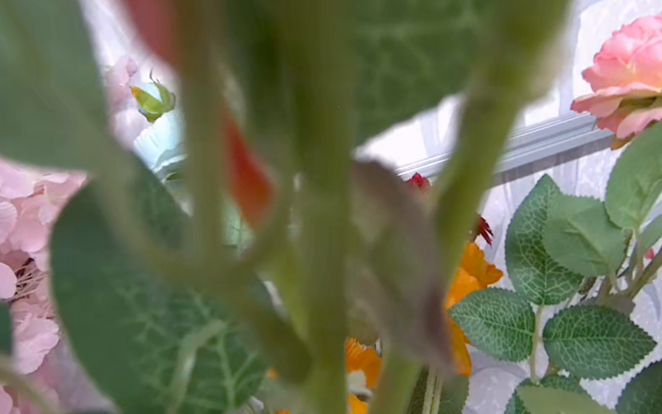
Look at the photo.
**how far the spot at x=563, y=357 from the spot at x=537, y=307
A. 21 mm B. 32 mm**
A

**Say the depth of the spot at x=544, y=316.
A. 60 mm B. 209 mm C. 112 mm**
B

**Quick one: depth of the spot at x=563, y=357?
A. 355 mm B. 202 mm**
B

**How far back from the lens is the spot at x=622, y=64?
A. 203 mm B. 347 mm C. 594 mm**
A

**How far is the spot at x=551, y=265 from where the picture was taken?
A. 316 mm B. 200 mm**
B

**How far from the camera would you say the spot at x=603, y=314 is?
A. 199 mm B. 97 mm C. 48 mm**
A

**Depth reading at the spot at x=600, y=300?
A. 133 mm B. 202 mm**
B

